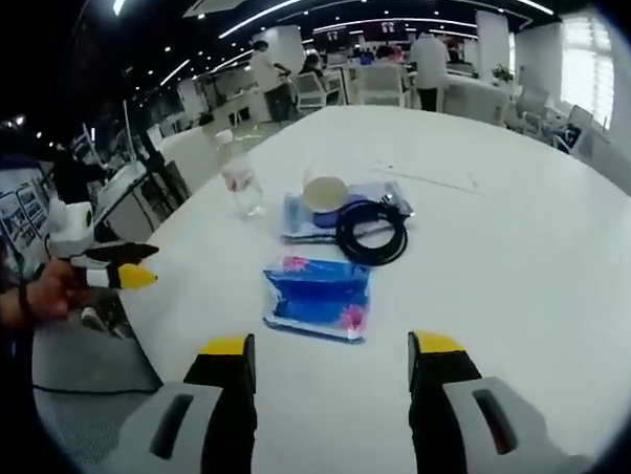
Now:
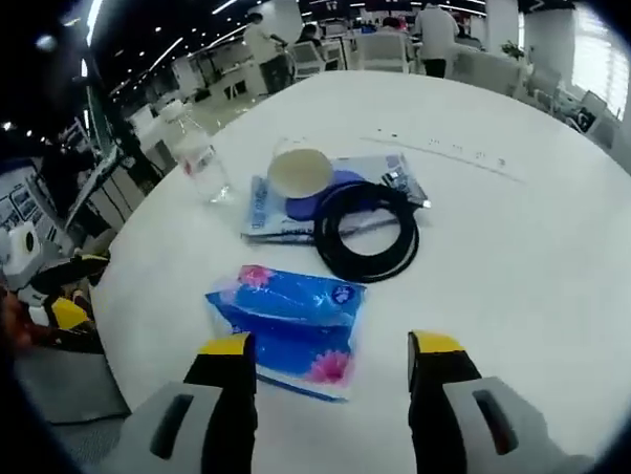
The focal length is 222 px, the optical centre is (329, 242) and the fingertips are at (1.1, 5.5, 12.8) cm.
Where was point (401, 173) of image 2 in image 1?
[395, 195]
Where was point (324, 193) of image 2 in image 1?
[341, 209]
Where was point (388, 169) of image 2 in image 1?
[385, 192]
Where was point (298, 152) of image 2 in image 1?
[325, 179]
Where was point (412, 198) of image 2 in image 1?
[402, 211]
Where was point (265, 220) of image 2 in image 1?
[299, 227]
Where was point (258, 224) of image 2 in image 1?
[294, 229]
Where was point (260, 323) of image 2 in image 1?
[304, 288]
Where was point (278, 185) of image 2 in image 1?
[309, 202]
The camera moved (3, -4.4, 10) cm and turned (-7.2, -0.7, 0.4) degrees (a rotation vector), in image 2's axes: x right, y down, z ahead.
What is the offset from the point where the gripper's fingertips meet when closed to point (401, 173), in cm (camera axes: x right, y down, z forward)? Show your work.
Same point in image 1: (395, 195)
Lens distortion: small
Corrected for the turn = (395, 195) rotated by (7.2, 0.7, -0.4) degrees = (400, 164)
Disparity in y = 164 − 173 = -9 px, too small to triangulate
Depth by eye ≈ 25.2 cm
Right of the camera ≈ 8.8 cm
Down from the camera ≈ -8.4 cm
From the fingertips = (right, down, depth) − fingertips = (8.8, -8.4, 25.2) − (1.1, 5.5, 12.8) = (7.7, -13.9, 12.4) cm
Between the fingers? no
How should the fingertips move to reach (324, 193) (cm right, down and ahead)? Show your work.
Same point in image 1: (341, 209)
Lens distortion: small
Corrected for the turn = (341, 209) rotated by (7.2, 0.7, -0.4) degrees = (344, 180)
Disparity in x = 344 − 324 = 20 px
Pixels from centre = 344 − 329 = 15 px
Depth = (focal length × move right − pixels from centre × move ahead) ÷ disparity = (222 × 3 − 15 × 10) ÷ 20 = (666 − 150) ÷ 20 = 516 ÷ 20 = 25.8 cm
Right of the camera ≈ -0.7 cm
Down from the camera ≈ -5.8 cm
From the fingertips = (right, down, depth) − fingertips = (-0.7, -5.8, 25.8) − (1.1, 5.5, 12.8) = (-1.8, -11.3, 13.0) cm
Between the fingers? no
